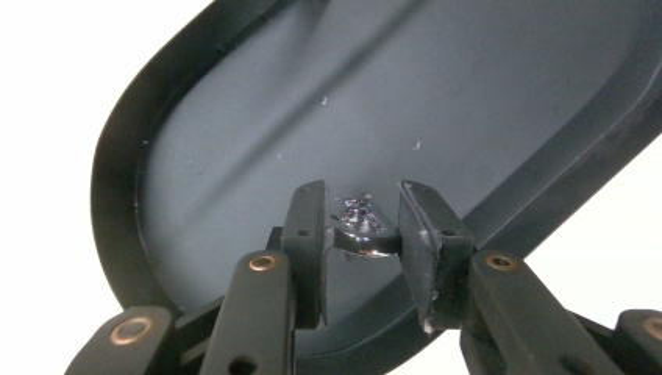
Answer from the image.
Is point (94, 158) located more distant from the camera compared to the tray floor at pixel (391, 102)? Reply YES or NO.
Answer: NO
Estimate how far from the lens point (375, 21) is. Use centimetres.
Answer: ~16 centimetres
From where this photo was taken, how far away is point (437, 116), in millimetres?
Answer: ~160 millimetres
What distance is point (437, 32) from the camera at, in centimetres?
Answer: ~16 centimetres
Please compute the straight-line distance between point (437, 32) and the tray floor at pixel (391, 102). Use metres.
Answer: ~0.04 metres
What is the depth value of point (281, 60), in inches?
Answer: ~6 inches
